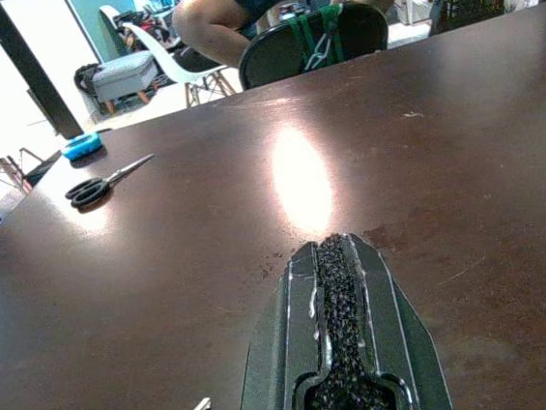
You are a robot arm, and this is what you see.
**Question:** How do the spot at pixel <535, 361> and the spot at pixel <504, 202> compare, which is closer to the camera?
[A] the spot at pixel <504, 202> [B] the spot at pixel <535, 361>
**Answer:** [B]

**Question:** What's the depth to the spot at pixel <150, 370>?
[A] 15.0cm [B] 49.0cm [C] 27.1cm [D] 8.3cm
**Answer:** [C]

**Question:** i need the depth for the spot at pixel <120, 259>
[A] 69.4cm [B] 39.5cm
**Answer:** [B]

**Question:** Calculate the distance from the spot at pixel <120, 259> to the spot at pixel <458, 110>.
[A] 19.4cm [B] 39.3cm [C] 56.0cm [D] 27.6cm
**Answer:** [B]

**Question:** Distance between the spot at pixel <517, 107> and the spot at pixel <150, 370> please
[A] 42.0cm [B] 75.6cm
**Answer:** [A]

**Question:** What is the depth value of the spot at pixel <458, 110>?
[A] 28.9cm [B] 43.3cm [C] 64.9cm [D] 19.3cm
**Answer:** [B]

